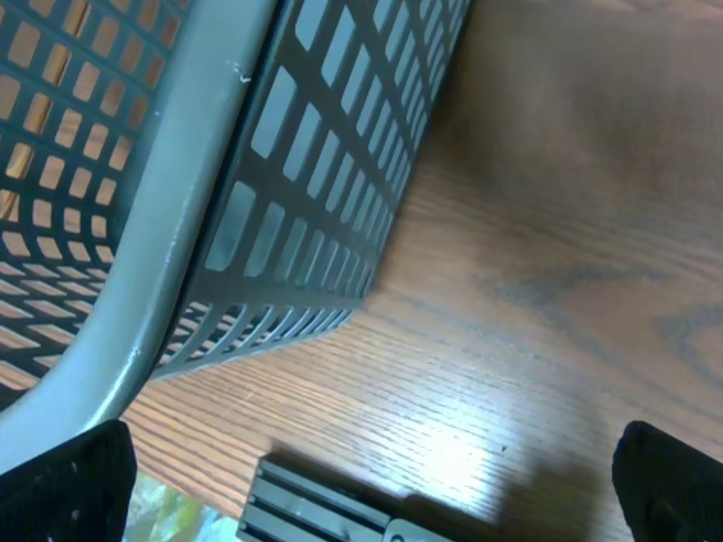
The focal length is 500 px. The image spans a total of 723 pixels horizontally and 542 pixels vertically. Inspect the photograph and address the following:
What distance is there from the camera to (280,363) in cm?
37.5

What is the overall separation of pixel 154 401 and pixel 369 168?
0.28 m

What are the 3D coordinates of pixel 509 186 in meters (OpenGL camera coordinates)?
(0.105, 0.060, -0.349)

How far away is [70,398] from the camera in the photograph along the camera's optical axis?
0.356 ft

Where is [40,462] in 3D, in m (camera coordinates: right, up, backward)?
(-0.049, -0.029, -0.075)

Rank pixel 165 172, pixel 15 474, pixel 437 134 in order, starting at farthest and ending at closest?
pixel 437 134 > pixel 165 172 > pixel 15 474

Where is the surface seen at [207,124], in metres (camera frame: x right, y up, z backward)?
(-0.032, 0.031, -0.105)

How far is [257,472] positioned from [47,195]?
239mm

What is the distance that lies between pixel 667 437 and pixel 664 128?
0.32 meters

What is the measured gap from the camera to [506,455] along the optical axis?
0.33m

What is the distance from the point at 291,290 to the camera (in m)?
0.20

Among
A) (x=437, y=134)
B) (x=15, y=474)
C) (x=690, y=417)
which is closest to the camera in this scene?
(x=15, y=474)

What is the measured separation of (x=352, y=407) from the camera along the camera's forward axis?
35.7 centimetres

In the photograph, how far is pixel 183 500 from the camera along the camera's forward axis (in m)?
0.38

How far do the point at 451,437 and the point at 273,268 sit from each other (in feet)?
0.70

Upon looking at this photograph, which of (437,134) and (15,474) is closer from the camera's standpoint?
(15,474)

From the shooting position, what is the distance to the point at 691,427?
0.30 meters

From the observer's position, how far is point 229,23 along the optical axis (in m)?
0.10

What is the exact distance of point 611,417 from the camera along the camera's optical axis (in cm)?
31.2

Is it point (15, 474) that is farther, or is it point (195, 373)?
point (195, 373)

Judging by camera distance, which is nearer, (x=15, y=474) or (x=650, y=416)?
(x=15, y=474)

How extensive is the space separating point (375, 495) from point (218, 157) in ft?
0.99

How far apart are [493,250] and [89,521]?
0.30 metres
